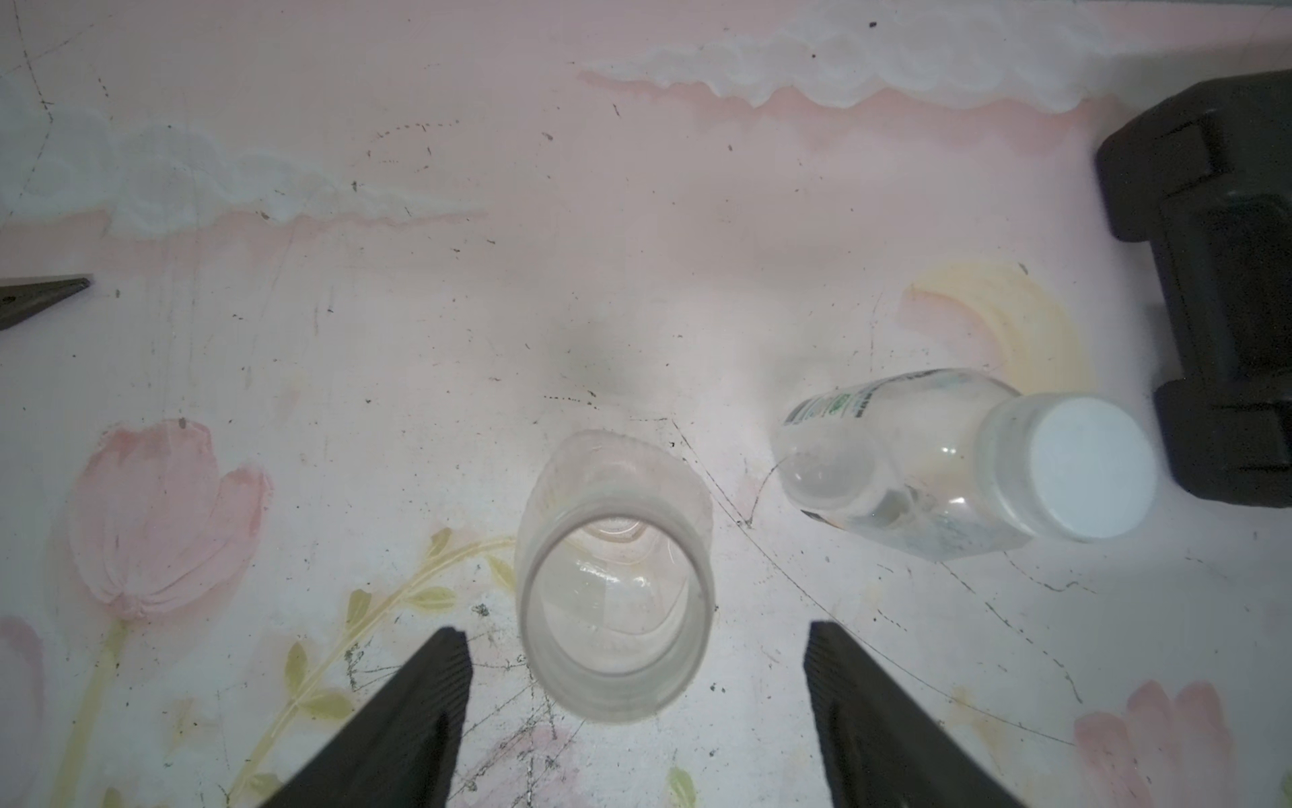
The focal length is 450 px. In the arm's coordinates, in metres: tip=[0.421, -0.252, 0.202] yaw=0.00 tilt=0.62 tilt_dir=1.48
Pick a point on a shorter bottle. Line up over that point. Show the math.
Shorter bottle: at (930, 461)
Where the gripper would land: (638, 648)
Offset right in the picture ~ 0.103 m
Offset up in the picture ~ 0.036 m
Picture right, in the arm's axes = (cos(yaw), sin(yaw)) = (cos(0.00), sin(0.00)) = (1.000, 0.000)
Picture up, in the arm's axes = (-sin(yaw), cos(yaw)) = (0.000, 1.000)
Move = offset right * picture right + offset up * picture up = 0.103 * (1.000, 0.000) + 0.036 * (0.000, 1.000) = (0.103, 0.036) m
Goal = tip + move = (0.421, -0.252) + (0.103, 0.036) = (0.524, -0.216) m
Distance to move = sqrt(0.103**2 + 0.036**2) = 0.109 m
Already lined up (within 0.02 m)? 0.109 >= 0.02, so no
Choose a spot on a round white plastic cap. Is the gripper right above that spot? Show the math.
Round white plastic cap: at (1092, 464)
Where the gripper would land: (638, 648)
Offset right in the picture ~ 0.128 m
Offset up in the picture ~ 0.035 m
Picture right, in the arm's axes = (cos(yaw), sin(yaw)) = (cos(0.00), sin(0.00)) = (1.000, 0.000)
Picture up, in the arm's axes = (-sin(yaw), cos(yaw)) = (0.000, 1.000)
Move = offset right * picture right + offset up * picture up = 0.128 * (1.000, 0.000) + 0.035 * (0.000, 1.000) = (0.128, 0.035) m
Goal = tip + move = (0.421, -0.252) + (0.128, 0.035) = (0.549, -0.217) m
Distance to move = sqrt(0.128**2 + 0.035**2) = 0.133 m
Lined up (within 0.02 m)? 0.133 >= 0.02, so no
